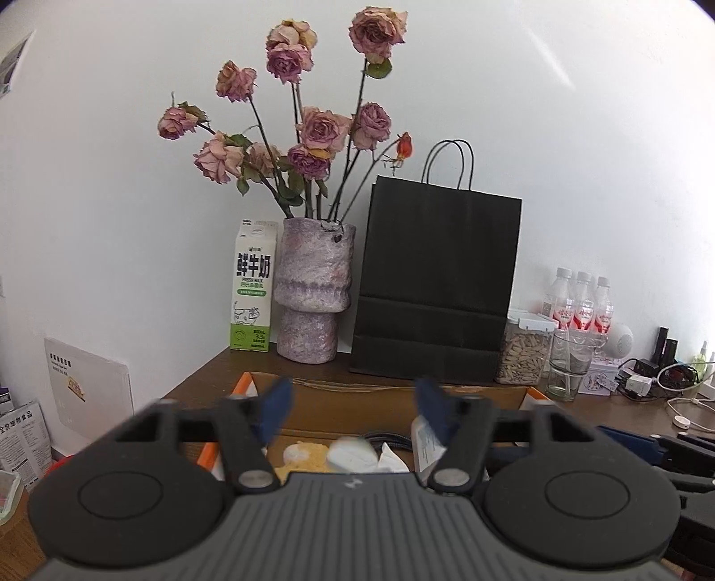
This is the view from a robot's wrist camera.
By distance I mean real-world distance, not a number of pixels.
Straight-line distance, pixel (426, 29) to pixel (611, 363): 81.2cm.
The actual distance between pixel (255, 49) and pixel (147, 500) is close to 82.9cm.
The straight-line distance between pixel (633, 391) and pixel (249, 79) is 92.3cm.
